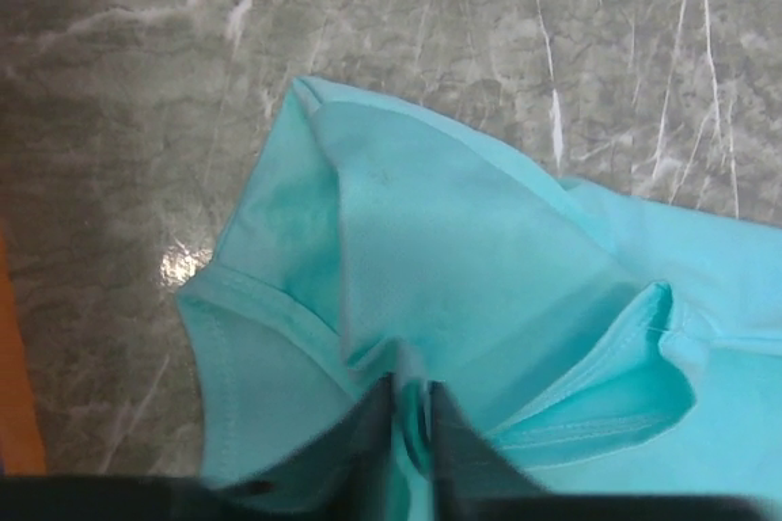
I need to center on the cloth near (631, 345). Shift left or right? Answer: right
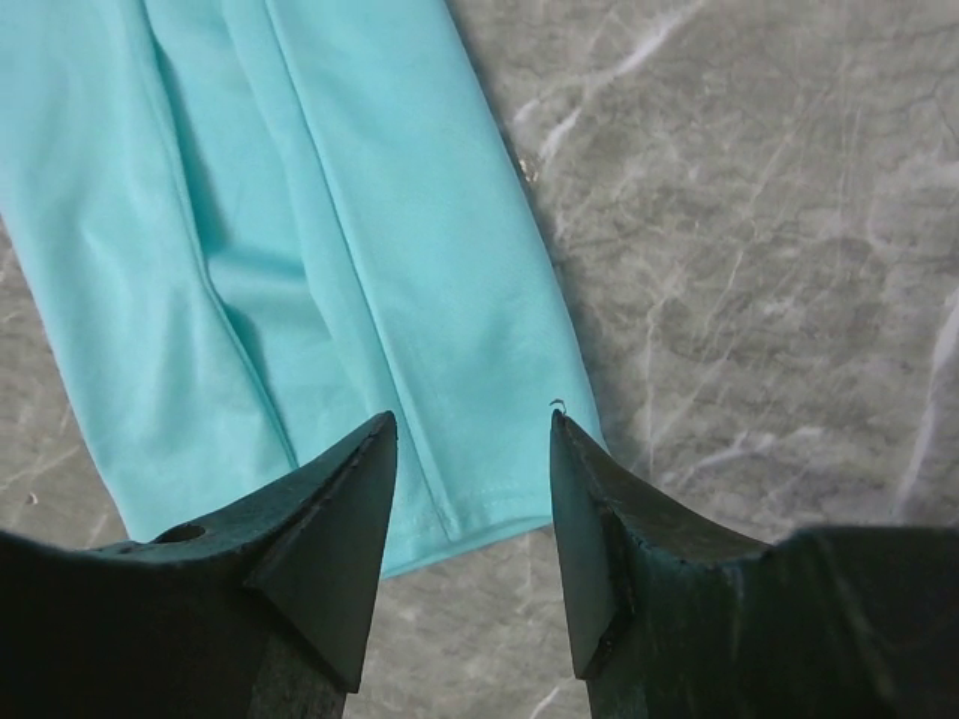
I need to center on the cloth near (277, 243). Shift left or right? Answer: left
